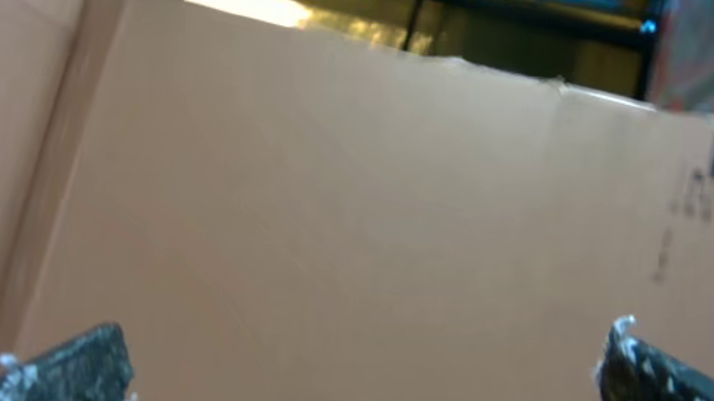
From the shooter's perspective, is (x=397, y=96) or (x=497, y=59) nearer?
(x=397, y=96)

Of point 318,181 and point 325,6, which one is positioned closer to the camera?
point 318,181

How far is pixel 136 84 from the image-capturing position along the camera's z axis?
2.422ft

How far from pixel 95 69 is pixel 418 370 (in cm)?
66.0

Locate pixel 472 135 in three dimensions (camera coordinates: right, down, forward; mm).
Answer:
(167, -95, 699)

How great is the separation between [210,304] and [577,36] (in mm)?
2498

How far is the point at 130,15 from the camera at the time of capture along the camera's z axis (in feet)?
2.434

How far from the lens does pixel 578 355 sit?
26.85 inches

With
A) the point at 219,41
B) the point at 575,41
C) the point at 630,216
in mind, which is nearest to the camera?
the point at 630,216

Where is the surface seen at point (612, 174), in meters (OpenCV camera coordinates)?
(0.368, -0.038, 0.684)

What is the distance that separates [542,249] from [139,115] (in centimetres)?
62.5

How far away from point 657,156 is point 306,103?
1.690 feet

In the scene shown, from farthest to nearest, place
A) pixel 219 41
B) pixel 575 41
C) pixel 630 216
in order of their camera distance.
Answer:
1. pixel 575 41
2. pixel 219 41
3. pixel 630 216

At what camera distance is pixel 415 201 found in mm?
702

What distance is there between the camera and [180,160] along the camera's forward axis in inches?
28.69

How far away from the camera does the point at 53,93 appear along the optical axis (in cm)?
77.6

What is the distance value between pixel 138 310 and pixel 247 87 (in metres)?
0.364

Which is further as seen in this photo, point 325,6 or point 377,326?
point 325,6

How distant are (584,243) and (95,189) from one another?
0.722 m

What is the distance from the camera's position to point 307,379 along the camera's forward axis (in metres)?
0.704

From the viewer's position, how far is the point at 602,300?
0.682m

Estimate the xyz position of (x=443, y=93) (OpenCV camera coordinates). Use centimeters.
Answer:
(12.7, -15.7, 70.3)

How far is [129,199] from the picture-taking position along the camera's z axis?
0.732m
